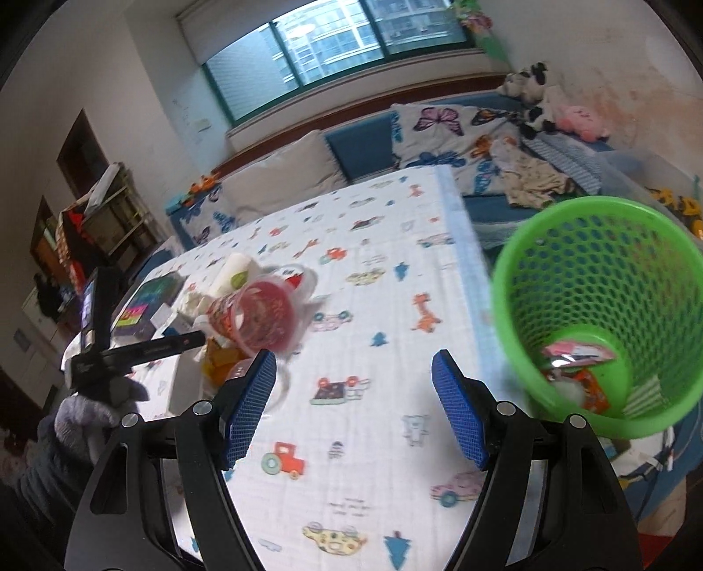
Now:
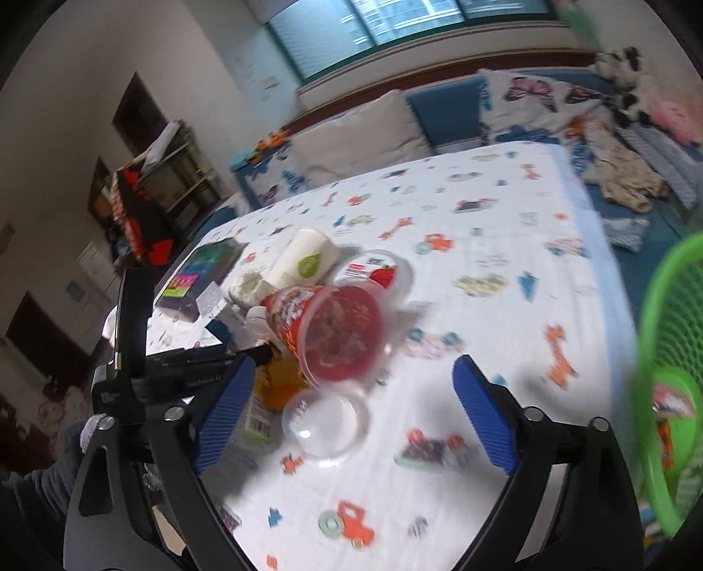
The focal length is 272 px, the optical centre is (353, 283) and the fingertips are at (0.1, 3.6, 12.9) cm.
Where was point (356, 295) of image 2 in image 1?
[273, 292]
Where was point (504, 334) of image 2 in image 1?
[382, 305]
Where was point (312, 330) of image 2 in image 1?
[244, 326]
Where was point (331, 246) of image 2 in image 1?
[256, 265]
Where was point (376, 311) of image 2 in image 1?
[289, 305]
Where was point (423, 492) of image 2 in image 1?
[335, 421]
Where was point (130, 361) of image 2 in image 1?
[99, 342]
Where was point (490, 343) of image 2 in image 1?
[372, 312]
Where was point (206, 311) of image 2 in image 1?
[161, 323]
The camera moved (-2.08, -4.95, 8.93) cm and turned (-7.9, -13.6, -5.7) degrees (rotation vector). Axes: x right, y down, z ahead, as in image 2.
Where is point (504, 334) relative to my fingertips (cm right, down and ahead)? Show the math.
Same point in image 1: (382, 305)
Lens distortion: too large to triangulate
Estimated depth ≈ 18.9 cm
Right of the camera ≈ 12.0 cm
Down from the camera ≈ 4.0 cm
Offset = (right, down, depth) − fingertips = (12.0, 4.0, 18.9) − (0.1, 3.6, 12.9) = (11.9, 0.4, 6.0) cm
Between the fingers? no
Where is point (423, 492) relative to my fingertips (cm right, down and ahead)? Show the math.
Same point in image 1: (335, 421)
Lens distortion: too large to triangulate
Estimated depth ≈ 13.6 cm
Right of the camera ≈ 4.7 cm
Down from the camera ≈ 13.9 cm
Offset = (right, down, depth) − fingertips = (4.7, 13.9, 13.6) − (0.1, 3.6, 12.9) = (4.6, 10.3, 0.7) cm
Between the fingers? no
